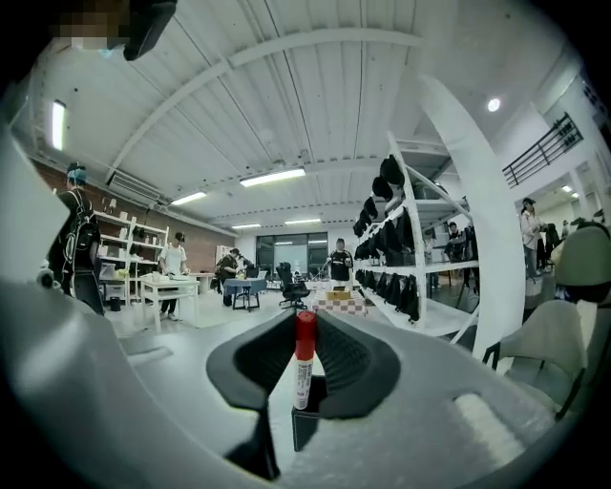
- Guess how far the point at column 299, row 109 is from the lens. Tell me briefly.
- Approximately 4.6 feet.
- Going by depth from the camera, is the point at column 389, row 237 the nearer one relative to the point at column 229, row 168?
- Yes.
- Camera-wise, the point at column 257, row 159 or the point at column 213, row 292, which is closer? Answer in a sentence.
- The point at column 257, row 159 is the nearer one.
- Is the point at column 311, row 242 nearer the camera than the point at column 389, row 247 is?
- No.
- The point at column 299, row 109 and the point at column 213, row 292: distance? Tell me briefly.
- Best guess: 18.5 feet.
